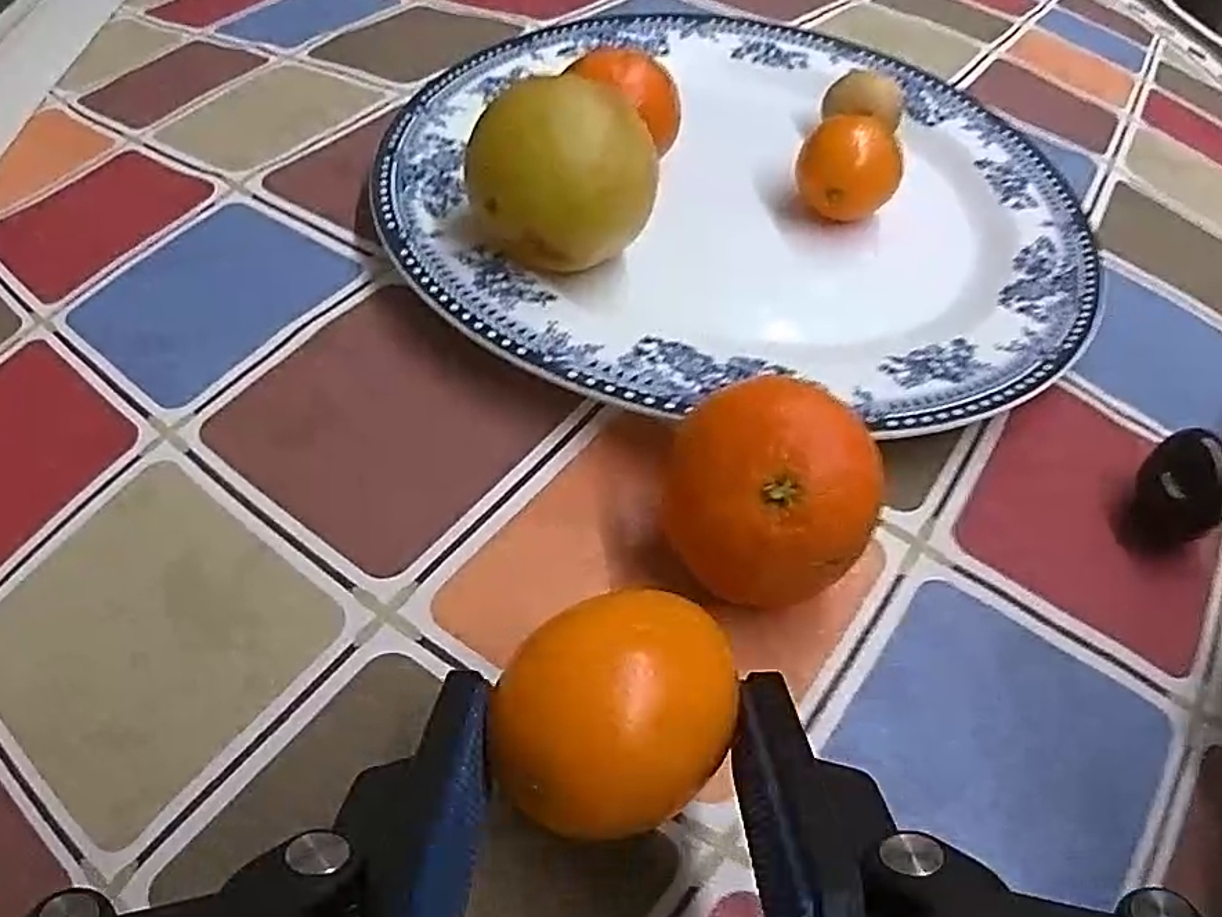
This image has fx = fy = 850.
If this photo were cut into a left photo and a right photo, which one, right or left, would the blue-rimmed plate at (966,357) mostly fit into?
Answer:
right
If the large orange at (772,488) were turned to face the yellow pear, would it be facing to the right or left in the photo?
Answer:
left
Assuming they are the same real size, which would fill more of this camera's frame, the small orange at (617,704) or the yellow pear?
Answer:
the small orange
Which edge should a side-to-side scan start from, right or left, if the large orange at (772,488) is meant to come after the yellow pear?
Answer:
left
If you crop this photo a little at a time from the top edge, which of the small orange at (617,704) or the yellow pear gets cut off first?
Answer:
the yellow pear
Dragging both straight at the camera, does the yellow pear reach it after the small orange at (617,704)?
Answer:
yes
